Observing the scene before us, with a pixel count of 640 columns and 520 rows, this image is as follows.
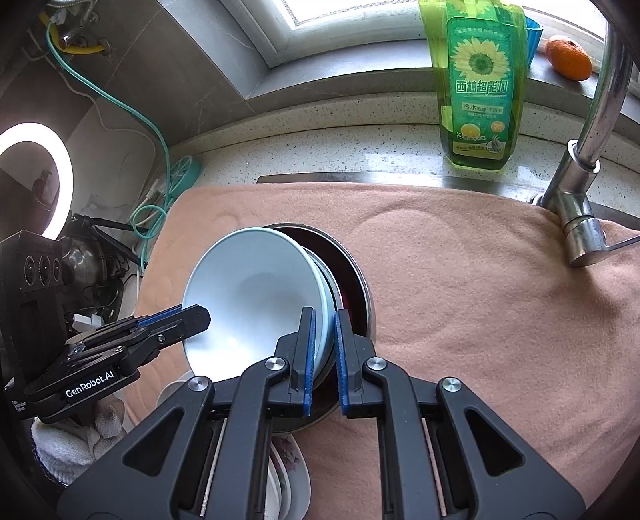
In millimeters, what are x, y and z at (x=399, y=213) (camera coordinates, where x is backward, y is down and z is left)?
(-220, -37, -72)

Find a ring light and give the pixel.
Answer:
(36, 180)

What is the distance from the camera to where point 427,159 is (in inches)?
10.50

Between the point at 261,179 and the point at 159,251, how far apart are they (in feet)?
0.70

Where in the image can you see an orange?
(568,58)

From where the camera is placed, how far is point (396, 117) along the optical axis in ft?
0.96

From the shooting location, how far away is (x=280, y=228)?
0.576ft

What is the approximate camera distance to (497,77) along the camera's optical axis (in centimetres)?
12.0

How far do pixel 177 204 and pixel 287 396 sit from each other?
0.42 meters

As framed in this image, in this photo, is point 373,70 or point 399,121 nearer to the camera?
point 373,70

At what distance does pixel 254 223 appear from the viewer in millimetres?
289

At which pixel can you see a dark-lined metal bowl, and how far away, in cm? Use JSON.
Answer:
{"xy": [352, 280], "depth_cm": 13.8}

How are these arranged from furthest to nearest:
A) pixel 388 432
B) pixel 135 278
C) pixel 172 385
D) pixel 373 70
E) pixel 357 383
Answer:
pixel 135 278 → pixel 373 70 → pixel 172 385 → pixel 357 383 → pixel 388 432

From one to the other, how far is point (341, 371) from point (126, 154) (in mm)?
683

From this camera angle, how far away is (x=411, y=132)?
11.44 inches

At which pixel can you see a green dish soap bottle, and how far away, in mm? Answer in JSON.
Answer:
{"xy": [480, 88], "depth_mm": 139}

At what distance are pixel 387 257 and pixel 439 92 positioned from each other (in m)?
0.17

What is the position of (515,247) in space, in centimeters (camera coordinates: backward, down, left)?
(-16.0, -0.5, -16.3)

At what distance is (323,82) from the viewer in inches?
11.25

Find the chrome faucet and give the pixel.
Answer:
(580, 200)

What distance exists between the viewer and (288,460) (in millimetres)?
147

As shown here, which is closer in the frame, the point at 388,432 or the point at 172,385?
the point at 388,432

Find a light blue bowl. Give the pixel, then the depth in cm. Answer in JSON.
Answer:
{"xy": [256, 288], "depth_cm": 16.9}
